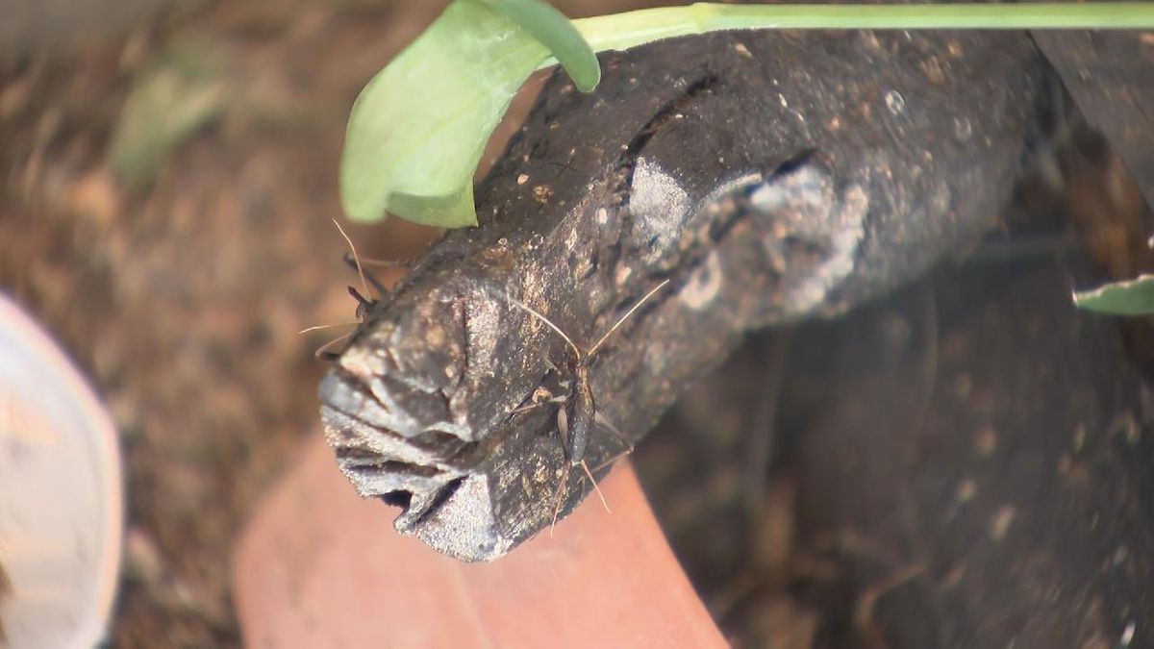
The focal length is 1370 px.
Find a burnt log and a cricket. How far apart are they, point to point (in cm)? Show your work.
Burnt log: pixel (689, 216), depth: about 11.8 cm
Cricket: pixel (579, 402), depth: about 11.8 cm
Difference in the image plane: about 1.8 cm
Depth difference = 11.8 - 11.8 = 0.0 cm
Distance = sqrt(difference in the image plane^2 + depth difference^2) = sqrt(1.8^2 + 0.0^2) = 1.8 cm
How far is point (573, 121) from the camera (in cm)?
11.6
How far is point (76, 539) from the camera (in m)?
0.158
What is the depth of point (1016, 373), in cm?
14.8
